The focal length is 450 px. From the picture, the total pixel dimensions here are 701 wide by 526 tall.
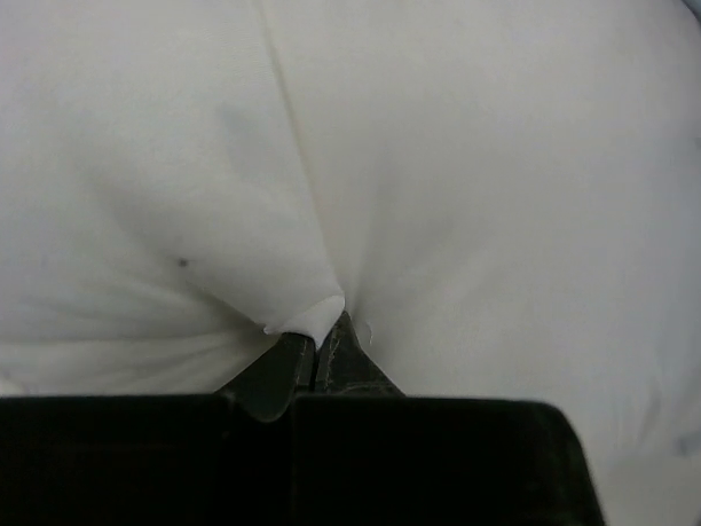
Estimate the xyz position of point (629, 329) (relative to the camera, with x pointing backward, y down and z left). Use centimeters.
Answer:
(-24.1, 3.6, -14.9)

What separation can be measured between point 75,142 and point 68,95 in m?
0.019

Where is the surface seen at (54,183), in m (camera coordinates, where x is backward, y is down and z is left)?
(-0.161, -0.029, 0.108)

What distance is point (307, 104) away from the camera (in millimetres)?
199

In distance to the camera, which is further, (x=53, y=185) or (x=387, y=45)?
(x=387, y=45)

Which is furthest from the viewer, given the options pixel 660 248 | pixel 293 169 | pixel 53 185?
pixel 660 248

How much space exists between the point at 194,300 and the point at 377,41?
147 mm

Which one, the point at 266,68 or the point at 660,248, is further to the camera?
the point at 660,248

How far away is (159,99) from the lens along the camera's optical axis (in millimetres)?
175

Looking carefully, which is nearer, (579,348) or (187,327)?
(187,327)

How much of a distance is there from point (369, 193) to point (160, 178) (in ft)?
0.289

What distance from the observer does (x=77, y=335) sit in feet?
0.530

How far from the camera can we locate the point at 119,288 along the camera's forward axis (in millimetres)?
163

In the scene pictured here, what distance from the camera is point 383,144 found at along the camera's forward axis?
208 mm

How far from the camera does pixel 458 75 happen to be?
0.225m

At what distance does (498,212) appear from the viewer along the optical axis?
225 millimetres

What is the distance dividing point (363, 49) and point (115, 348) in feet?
0.554

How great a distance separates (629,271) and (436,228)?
4.52 inches

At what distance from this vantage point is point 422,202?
0.213 metres

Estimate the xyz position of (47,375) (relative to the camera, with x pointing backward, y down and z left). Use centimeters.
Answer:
(-15.9, 4.1, 11.0)

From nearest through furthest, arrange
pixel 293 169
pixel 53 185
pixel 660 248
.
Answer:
pixel 53 185 < pixel 293 169 < pixel 660 248

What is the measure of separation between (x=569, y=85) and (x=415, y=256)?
0.435 ft

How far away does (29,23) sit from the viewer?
16.8 cm
